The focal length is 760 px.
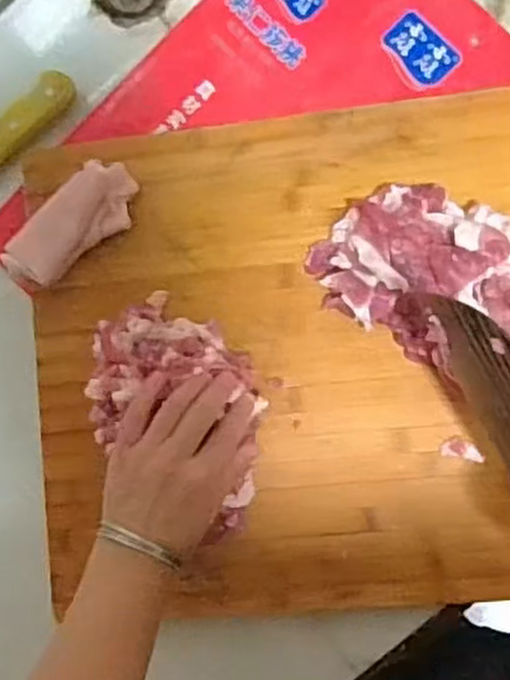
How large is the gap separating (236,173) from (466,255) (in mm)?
184

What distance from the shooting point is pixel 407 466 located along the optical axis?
21.42 inches

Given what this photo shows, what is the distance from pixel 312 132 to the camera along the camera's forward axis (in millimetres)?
581

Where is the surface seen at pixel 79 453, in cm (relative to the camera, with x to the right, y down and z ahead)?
(-13.6, 8.9, 59.1)

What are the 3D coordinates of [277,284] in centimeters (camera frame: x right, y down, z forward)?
(1.8, -4.0, 57.5)

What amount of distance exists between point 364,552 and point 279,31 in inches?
16.09

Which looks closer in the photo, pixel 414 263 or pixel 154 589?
pixel 154 589

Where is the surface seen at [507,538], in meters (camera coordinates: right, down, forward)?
(0.178, 0.140, 0.518)

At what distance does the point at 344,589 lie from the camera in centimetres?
54.5

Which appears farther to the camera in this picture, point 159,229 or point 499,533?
point 159,229

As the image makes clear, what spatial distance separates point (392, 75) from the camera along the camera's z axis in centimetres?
60.4

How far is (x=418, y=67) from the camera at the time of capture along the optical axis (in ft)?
1.973

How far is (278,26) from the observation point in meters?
0.625

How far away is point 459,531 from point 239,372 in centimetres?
19.6

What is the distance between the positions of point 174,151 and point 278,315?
0.149 meters

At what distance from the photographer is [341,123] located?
57.9 centimetres

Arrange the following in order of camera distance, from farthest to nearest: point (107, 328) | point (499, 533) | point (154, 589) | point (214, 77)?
point (214, 77), point (107, 328), point (499, 533), point (154, 589)

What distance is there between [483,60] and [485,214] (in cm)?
13.4

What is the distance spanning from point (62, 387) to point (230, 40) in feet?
1.000

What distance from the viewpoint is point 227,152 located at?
0.591 m

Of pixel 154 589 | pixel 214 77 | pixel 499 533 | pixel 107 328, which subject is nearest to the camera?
pixel 154 589

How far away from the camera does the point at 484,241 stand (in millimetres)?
522
